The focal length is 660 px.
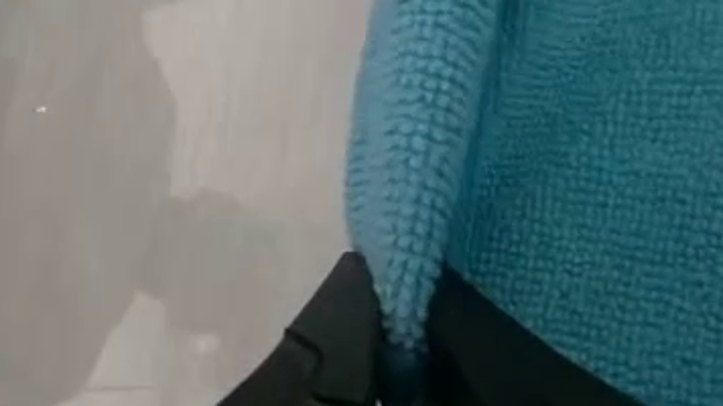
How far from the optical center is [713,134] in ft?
0.320

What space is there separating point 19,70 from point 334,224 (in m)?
0.146

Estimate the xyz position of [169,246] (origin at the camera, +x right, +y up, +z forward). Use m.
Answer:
(-0.048, -0.011, 0.164)

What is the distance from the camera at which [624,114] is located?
10.4cm

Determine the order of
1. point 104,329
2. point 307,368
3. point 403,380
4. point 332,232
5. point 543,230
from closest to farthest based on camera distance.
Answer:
point 307,368
point 403,380
point 543,230
point 332,232
point 104,329

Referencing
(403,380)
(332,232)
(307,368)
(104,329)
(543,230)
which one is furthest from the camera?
(104,329)

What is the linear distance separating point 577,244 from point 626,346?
0.016 metres

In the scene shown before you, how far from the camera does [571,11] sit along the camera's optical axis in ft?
0.365

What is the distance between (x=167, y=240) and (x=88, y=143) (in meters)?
0.049

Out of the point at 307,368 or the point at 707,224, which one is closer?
the point at 307,368

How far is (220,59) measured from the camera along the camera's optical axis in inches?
6.53

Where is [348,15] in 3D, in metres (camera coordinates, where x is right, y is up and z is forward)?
(-0.003, 0.042, 0.146)

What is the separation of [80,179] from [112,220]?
21 mm

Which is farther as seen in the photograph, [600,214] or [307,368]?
[600,214]

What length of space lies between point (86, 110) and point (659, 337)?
0.541 feet

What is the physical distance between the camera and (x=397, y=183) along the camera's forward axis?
92 millimetres

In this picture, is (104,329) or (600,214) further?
(104,329)

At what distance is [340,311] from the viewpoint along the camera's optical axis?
0.267ft

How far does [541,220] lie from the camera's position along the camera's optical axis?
109mm

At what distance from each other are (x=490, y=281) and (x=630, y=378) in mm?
25

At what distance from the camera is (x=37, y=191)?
20.0 cm

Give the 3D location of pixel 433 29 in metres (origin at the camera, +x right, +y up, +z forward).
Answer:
(0.010, 0.026, 0.096)

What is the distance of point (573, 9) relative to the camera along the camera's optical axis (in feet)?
0.364
